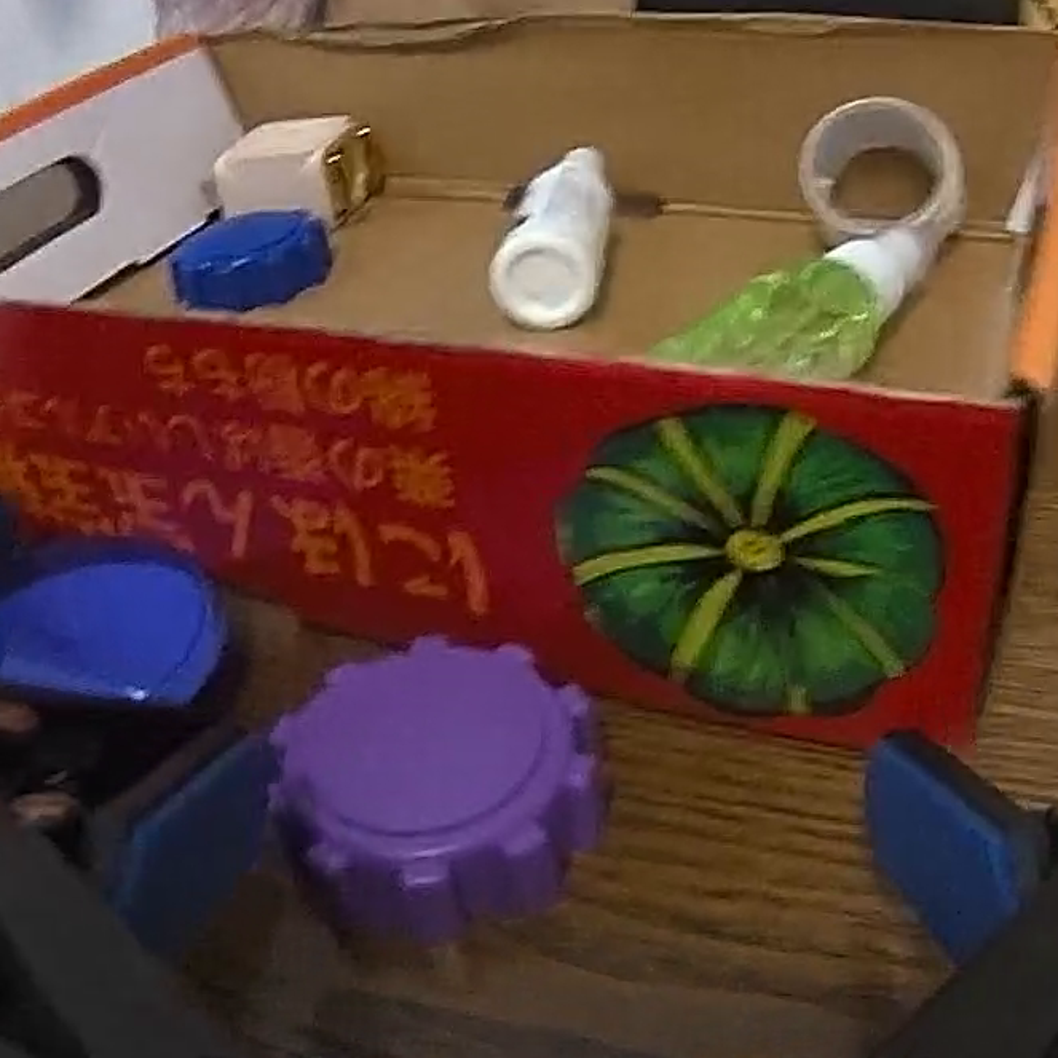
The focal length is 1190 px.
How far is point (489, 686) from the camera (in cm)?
19.0
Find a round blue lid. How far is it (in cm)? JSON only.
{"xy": [72, 634], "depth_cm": 21.4}
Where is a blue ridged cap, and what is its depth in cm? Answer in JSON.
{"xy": [249, 260], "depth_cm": 35.8}
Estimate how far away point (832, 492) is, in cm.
16.2
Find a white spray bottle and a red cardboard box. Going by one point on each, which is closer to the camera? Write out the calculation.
White spray bottle: pixel (551, 243), depth: about 31.5 cm
Red cardboard box: pixel (409, 479), depth: about 19.3 cm
Depths: 19.3 < 31.5
Closer: red cardboard box
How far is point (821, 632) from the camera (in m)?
0.18
